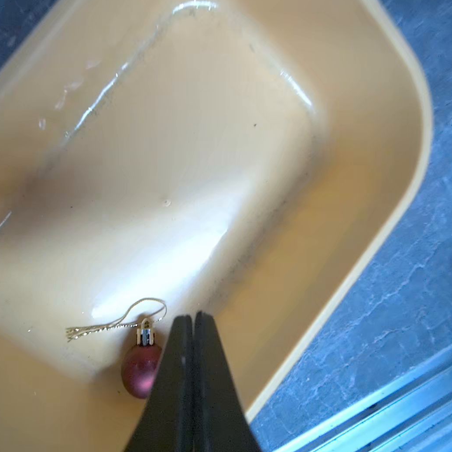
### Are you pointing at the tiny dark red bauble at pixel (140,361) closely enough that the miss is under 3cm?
No

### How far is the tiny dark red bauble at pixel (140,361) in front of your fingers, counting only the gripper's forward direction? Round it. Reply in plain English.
In the pointing direction, the distance still to close between the jaws and the tiny dark red bauble at pixel (140,361) is 5cm.

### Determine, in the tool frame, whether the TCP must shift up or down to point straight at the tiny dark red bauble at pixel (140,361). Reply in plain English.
To aim directly at the tiny dark red bauble at pixel (140,361), the end effector must shift, in its own frame, down.

